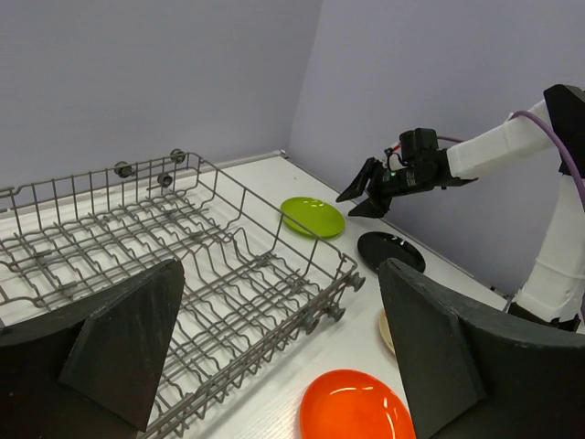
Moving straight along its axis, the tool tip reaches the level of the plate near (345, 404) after 30 mm.
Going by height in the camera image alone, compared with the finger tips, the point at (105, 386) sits lower.
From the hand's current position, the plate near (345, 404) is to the right.
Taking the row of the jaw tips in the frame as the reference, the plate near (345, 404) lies below it.
